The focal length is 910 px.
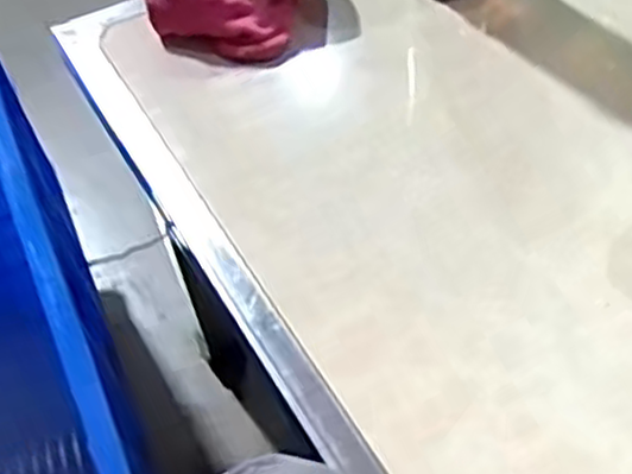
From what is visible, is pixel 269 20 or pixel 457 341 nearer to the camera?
pixel 457 341

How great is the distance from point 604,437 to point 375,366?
5.46 inches

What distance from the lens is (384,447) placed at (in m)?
0.50

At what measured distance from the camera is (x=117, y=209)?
1411 millimetres

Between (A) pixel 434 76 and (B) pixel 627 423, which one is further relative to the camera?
(A) pixel 434 76

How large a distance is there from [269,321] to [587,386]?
7.57 inches

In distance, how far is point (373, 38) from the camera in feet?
2.44

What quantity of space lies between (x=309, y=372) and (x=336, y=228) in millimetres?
125

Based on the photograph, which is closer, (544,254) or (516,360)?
(516,360)

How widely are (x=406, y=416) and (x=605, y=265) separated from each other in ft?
0.56

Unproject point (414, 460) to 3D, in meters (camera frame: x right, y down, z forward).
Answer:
(0.053, 0.122, 0.489)

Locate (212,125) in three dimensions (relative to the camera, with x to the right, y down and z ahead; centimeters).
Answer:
(-8.8, -9.5, 78.5)

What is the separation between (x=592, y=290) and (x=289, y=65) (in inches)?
12.47

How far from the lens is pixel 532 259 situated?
0.58m

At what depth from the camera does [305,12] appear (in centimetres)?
76.0

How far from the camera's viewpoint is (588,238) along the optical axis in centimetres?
58.6

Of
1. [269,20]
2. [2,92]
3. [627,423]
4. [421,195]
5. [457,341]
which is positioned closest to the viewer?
[627,423]

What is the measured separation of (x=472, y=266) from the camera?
1.905 feet

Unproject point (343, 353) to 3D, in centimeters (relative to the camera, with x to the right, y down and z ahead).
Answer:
(1.7, 7.1, 55.0)

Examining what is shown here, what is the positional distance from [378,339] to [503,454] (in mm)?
108

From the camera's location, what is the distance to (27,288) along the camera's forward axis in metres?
1.21

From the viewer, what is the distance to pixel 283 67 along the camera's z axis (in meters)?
0.74

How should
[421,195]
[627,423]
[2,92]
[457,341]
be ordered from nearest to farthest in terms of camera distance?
1. [627,423]
2. [457,341]
3. [421,195]
4. [2,92]
